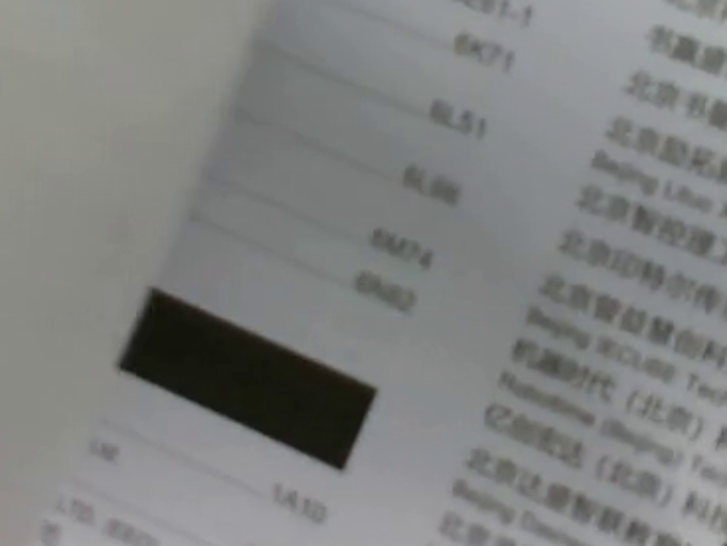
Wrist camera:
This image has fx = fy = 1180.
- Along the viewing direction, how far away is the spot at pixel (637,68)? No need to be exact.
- ~14 centimeters
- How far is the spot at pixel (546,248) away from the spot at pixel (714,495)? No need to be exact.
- ~3 centimeters
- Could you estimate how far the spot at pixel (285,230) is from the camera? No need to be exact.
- ~15 centimeters
